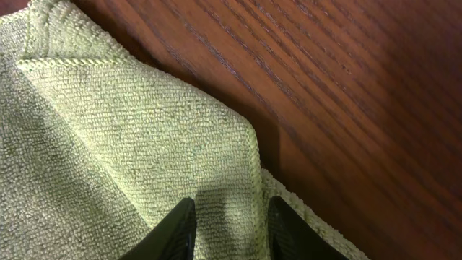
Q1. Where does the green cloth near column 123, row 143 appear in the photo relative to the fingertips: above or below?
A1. The green cloth near column 123, row 143 appears above the fingertips in the photo.

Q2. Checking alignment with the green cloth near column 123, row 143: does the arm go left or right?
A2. Left, judging by the image.

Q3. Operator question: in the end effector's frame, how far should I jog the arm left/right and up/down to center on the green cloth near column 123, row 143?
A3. The gripper should go 43 mm left and 27 mm up.

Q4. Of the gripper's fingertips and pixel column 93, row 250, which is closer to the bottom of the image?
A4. Pixel column 93, row 250 is closer to the bottom edge than the gripper's fingertips.

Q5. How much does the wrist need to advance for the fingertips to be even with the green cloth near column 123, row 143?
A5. 11 mm ahead.

